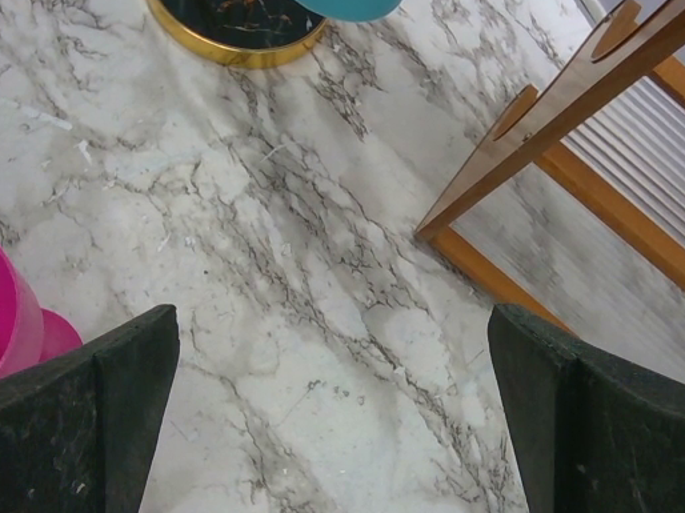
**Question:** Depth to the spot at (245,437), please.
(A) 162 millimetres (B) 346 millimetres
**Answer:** B

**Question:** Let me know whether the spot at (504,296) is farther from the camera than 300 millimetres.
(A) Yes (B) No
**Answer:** A

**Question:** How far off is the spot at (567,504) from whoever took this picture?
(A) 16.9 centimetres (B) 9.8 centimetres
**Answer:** B

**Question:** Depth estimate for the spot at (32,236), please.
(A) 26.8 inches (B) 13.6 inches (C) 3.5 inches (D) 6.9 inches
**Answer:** B

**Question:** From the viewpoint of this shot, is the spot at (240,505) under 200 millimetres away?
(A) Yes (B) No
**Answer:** B

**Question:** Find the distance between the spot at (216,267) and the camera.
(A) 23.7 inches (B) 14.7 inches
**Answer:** B

